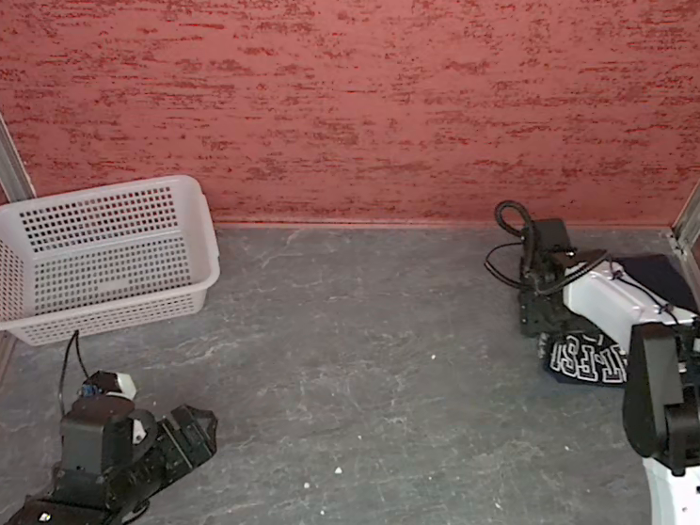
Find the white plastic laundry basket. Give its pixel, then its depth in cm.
(58, 266), 116.8 cm
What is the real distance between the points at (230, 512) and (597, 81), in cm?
83.0
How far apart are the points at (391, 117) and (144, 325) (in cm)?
51.5
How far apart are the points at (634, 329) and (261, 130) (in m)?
0.68
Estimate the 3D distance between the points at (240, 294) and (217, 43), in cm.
39.6
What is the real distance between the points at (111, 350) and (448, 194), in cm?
63.3
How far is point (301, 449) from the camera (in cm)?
96.1
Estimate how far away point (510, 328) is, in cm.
110.9
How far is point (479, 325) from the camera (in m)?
1.12
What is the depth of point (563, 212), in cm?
125.4
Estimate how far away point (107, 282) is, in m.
1.15
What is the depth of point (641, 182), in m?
1.20
